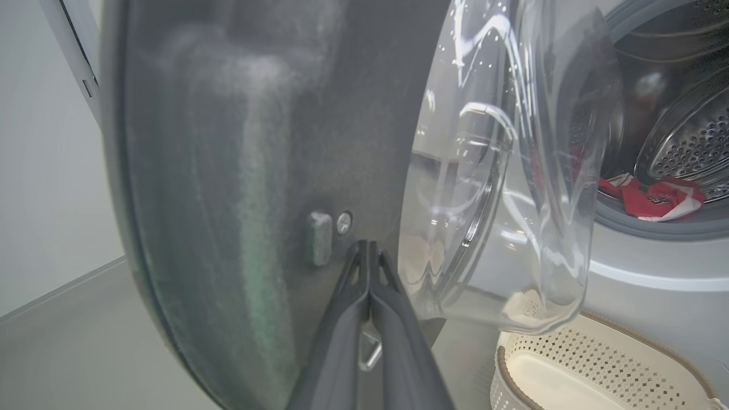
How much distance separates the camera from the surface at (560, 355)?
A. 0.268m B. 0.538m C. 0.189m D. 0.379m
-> B
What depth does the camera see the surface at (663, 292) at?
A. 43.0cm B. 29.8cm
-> A
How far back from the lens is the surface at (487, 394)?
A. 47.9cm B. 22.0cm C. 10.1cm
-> A
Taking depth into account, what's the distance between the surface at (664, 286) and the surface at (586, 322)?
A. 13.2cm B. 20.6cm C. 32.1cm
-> A
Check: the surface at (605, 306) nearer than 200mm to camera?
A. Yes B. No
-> B
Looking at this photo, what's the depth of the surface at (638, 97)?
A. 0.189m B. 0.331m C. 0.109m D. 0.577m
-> D
